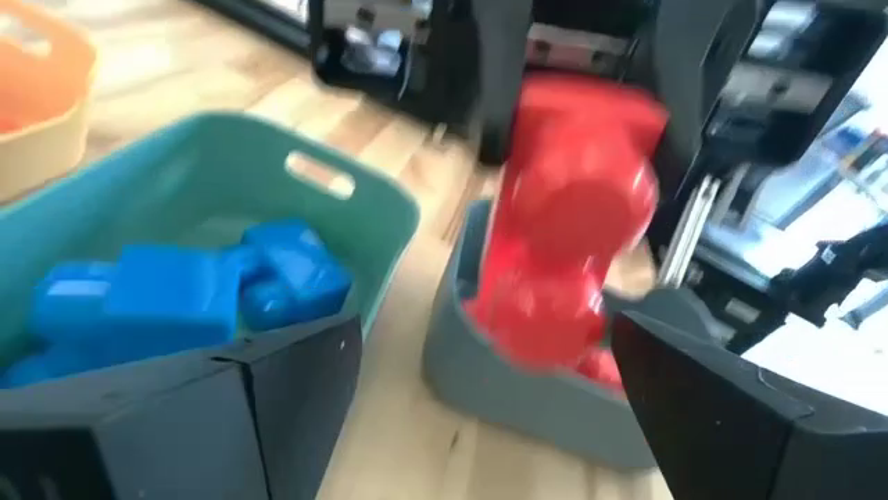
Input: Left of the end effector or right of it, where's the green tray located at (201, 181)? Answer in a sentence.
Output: The lateral correction needed for the green tray located at (201, 181) is to the left.
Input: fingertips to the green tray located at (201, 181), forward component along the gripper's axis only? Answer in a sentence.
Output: The forward offset of the green tray located at (201, 181) from the gripper's fingertips along the gripper's axis is 175 mm.
